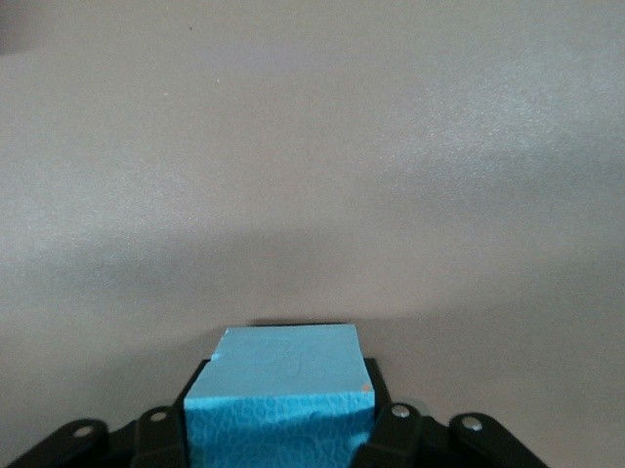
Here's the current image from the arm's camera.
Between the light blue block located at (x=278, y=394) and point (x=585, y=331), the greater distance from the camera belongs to point (x=585, y=331).
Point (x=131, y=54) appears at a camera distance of 7 in.
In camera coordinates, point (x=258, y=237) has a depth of 7 in.
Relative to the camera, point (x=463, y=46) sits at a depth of 7 in.
